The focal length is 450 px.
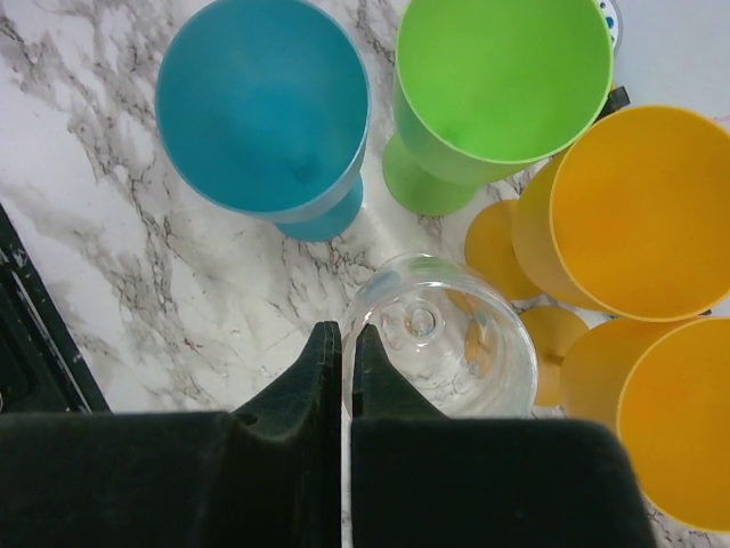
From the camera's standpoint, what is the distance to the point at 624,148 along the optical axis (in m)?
0.20

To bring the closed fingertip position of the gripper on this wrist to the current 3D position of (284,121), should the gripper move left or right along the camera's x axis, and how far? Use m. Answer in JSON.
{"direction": "left", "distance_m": 0.039}

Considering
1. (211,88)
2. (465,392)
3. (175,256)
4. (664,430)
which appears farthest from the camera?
(175,256)

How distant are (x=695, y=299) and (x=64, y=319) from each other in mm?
387

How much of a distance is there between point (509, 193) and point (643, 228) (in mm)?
124

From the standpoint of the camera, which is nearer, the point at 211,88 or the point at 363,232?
the point at 211,88

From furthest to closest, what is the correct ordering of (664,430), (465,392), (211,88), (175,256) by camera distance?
(175,256)
(664,430)
(211,88)
(465,392)

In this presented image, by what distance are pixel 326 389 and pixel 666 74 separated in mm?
320

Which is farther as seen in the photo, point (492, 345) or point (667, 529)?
point (667, 529)

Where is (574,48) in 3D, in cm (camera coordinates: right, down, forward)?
(8.6, -9.5, 18.4)

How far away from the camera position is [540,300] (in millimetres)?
335

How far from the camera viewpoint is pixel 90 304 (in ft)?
1.08

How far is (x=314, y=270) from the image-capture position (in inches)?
13.07

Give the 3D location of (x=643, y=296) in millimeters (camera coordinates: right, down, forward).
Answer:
(124, 9, 199)

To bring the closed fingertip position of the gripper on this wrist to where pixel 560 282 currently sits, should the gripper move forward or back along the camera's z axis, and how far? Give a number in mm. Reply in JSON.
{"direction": "forward", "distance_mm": 33}

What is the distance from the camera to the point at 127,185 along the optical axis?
1.084 feet

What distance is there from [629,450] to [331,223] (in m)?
0.23

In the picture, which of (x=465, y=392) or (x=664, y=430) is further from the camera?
(x=664, y=430)

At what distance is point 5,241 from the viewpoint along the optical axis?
1.082ft

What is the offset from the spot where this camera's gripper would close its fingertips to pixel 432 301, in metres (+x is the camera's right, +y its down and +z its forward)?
(0.031, -0.010, 0.029)

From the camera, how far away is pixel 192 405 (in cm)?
32.9

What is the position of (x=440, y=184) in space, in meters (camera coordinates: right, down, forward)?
(0.053, -0.068, 0.330)

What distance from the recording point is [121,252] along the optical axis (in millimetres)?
330

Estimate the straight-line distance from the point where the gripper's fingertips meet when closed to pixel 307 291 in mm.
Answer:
187

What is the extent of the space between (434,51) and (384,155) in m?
0.12

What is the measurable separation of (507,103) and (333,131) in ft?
0.31

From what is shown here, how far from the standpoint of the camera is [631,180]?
21.8cm
